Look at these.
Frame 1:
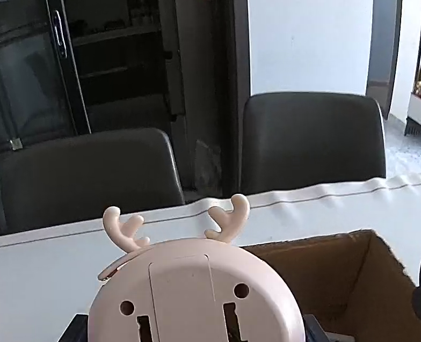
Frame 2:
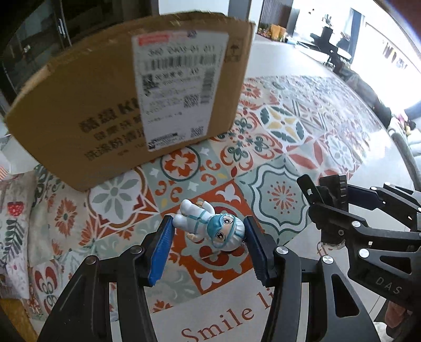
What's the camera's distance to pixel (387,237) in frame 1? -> It's roughly 498 mm from the lens.
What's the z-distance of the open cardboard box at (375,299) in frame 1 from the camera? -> Somewhere near 291 mm.
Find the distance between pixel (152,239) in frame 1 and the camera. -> Roughly 522 mm.
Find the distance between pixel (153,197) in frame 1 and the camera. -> 619 mm, roughly.
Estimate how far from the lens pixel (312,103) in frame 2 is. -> It's roughly 290 mm from the lens.
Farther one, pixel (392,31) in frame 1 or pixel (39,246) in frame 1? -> pixel (392,31) in frame 1
